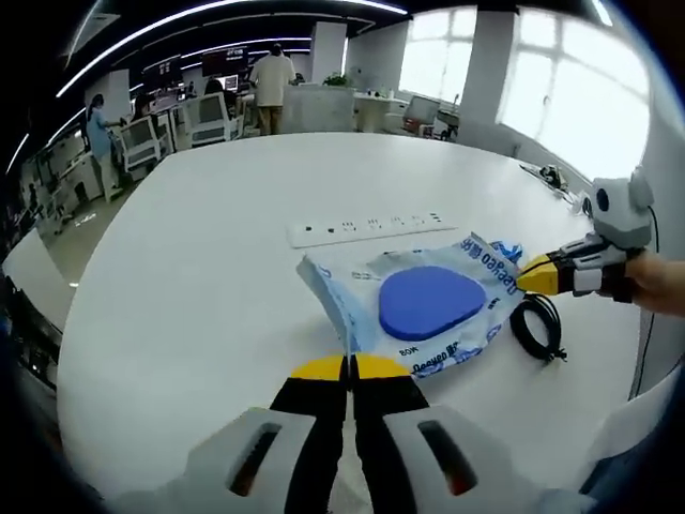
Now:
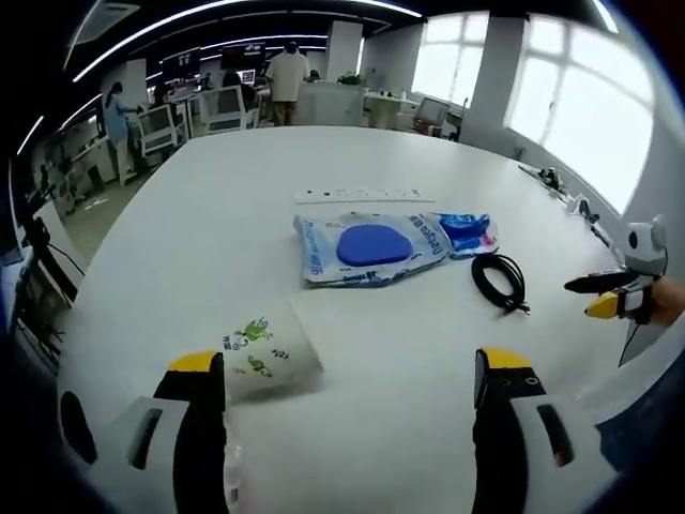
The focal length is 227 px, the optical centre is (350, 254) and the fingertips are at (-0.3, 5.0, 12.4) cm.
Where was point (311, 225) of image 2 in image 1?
[331, 276]
